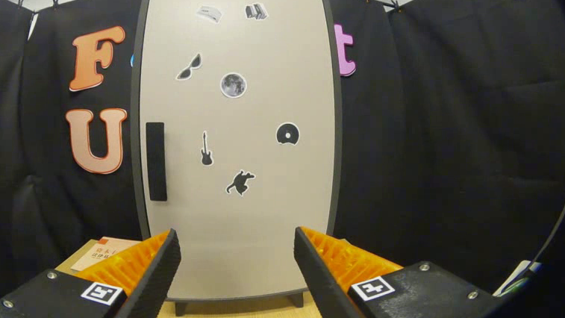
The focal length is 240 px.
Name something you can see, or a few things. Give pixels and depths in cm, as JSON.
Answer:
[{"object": "cardboard box", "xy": [101, 251], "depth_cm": 55.8}, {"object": "black vertical handle", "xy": [155, 160], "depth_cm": 34.2}, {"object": "tall cream shoe cabinet", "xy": [238, 136], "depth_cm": 39.4}]

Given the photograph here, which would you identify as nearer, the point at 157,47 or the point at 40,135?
the point at 157,47

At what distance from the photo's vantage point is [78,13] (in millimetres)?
632

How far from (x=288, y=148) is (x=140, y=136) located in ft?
0.822

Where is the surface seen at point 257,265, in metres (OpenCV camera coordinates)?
(-0.041, 0.250, 0.456)

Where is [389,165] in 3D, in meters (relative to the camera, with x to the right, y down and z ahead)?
(0.564, 0.051, 1.197)

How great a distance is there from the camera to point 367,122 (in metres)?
1.123

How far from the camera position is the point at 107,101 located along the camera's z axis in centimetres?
77.2

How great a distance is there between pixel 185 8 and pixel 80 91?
0.792 metres

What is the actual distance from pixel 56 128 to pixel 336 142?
3.654 ft

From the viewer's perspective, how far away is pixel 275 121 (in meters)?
0.409

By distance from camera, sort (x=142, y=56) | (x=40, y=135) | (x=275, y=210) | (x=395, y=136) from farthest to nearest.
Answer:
(x=395, y=136) → (x=40, y=135) → (x=275, y=210) → (x=142, y=56)

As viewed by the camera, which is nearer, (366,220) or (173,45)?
(173,45)

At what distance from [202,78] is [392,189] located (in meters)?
1.185

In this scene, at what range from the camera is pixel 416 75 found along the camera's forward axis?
42.17 inches

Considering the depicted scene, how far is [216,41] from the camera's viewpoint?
354 millimetres

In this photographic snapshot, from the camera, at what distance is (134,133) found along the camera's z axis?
342 millimetres

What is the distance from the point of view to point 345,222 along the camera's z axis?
1187 mm
